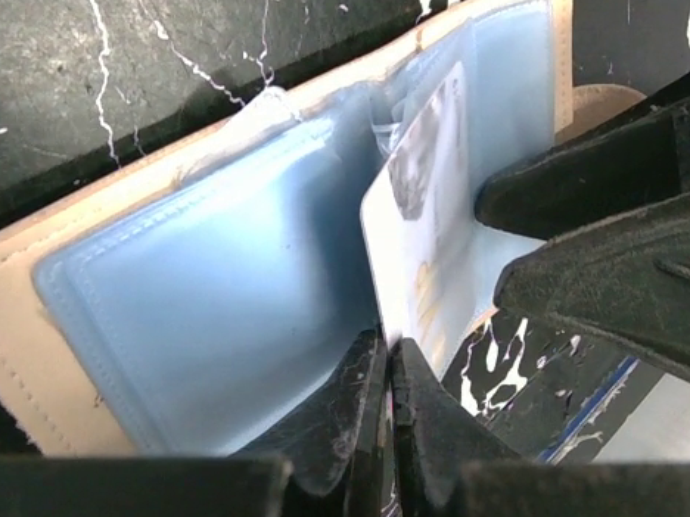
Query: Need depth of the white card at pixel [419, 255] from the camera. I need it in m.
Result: About 0.149 metres.
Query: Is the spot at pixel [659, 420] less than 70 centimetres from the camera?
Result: Yes.
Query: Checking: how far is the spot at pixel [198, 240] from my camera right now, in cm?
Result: About 11.8 centimetres.
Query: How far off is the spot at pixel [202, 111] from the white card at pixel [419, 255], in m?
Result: About 0.059 metres.
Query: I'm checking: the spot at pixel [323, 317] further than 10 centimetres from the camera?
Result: Yes.
